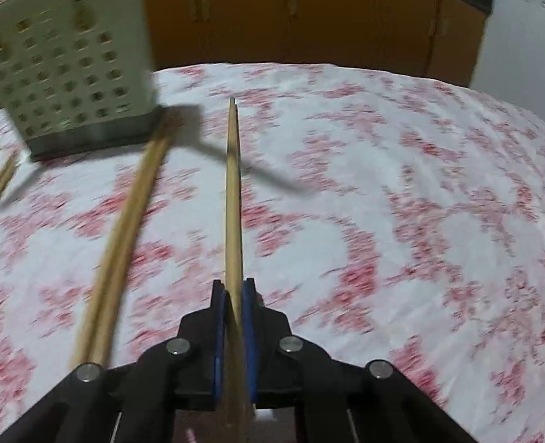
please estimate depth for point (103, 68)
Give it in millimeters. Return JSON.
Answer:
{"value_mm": 153}
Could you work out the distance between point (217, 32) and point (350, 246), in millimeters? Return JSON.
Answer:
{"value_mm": 1321}
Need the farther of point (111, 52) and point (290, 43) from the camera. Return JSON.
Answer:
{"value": "point (290, 43)"}
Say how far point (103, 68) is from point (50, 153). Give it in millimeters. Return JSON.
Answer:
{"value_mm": 99}
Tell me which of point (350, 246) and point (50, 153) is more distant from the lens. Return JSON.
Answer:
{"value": "point (50, 153)"}
